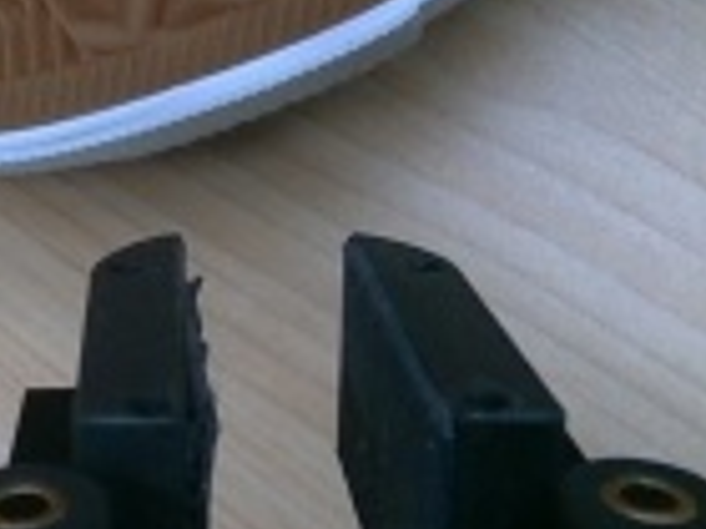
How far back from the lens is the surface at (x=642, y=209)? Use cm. 19.7
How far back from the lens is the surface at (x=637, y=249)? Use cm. 19.5
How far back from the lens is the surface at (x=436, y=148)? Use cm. 19.5
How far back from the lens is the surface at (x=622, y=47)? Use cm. 20.3
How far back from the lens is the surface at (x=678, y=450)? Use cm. 18.9
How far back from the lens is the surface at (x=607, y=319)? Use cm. 19.2
